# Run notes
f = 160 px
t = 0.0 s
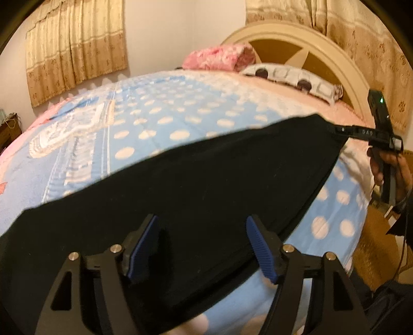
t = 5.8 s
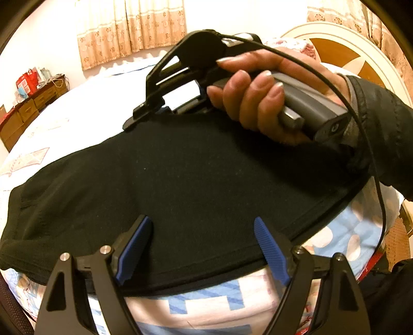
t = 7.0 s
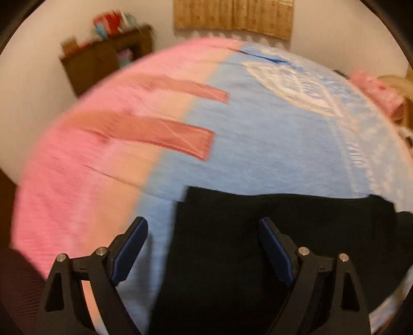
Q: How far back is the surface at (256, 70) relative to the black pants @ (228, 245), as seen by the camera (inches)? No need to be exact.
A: 9 inches
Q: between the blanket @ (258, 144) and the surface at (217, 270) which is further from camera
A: the blanket @ (258, 144)
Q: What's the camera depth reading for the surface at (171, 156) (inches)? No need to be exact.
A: 6 inches
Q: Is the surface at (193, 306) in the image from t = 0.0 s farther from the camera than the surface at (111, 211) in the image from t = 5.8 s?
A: no
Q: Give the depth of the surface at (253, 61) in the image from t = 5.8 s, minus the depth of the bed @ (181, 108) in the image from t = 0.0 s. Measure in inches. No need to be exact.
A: -9 inches
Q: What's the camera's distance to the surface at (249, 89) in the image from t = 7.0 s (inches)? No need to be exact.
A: 10 inches
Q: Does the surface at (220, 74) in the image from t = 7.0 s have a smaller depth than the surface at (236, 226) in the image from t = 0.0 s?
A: no
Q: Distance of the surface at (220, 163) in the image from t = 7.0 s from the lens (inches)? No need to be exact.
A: 6 inches
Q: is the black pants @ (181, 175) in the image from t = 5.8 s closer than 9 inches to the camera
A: yes
